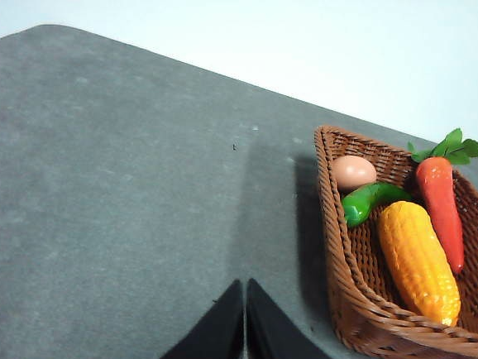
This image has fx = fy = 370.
- Sideways adjustment for the corn at pixel <418, 260>? Measure in meters. Round it.
- To line the gripper up with the corn at pixel <418, 260>, it needs to move 0.14 m right.
- The brown wicker basket at pixel <364, 306>: how far above or below the gripper axis, as the wrist camera sees it? Measure in meters. Round it.
- In the gripper's frame, the brown wicker basket at pixel <364, 306> sits relative to its pointing line, up or down, at 0.06 m down.
- What's the distance from the claw tips to the red carrot at pixel <442, 208>? Measure in meters. Round it.
- Straight-line range from the fingertips to the red carrot at pixel <442, 208>: 0.35 m.
- How distant is the green pepper at pixel <370, 201> from the gripper fingertips? Measure in meters. Round it.
- Measured at the fingertips, my distance to the green pepper at pixel <370, 201> is 0.29 m.
- what's the forward distance to the pinkish egg at pixel <354, 172> from the fingertips along the gripper's pointing direction
Measure in meters. Round it.
- The approach-axis offset between the TCP and the pinkish egg at pixel <354, 172> is 0.30 m.
- Need depth of the corn at pixel <418, 260> from the camera. Measure in meters. Round it.
- The depth at the corn at pixel <418, 260> is 0.30 m.
